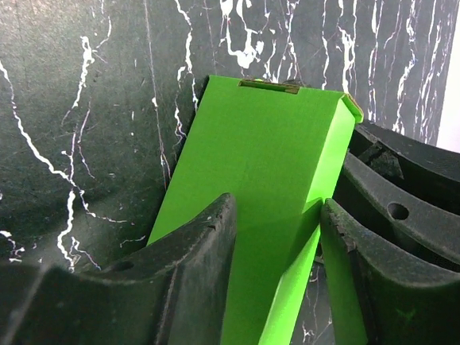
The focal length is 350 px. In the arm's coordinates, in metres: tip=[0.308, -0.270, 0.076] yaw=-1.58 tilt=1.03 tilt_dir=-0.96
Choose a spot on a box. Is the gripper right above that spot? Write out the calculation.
Box: at (272, 130)
Spot straight below the gripper: (275, 198)
Error right in the picture ~ 0.010 m
Error up in the picture ~ 0.026 m
Picture right, in the arm's axes = (cos(yaw), sin(yaw)) = (cos(-1.58), sin(-1.58)) = (-0.009, -1.000)
Picture up, in the arm's axes = (-sin(yaw), cos(yaw)) = (1.000, -0.009)
Move = error right * picture right + error up * picture up = 0.010 * (-0.009, -1.000) + 0.026 * (1.000, -0.009) = (0.026, -0.010) m
Target = tip + move = (0.308, -0.270) + (0.026, -0.010) = (0.334, -0.280) m
Distance to move = sqrt(0.026**2 + (-0.010)**2) = 0.028 m
Lined up (within 0.02 m)? 0.028 >= 0.02, so no
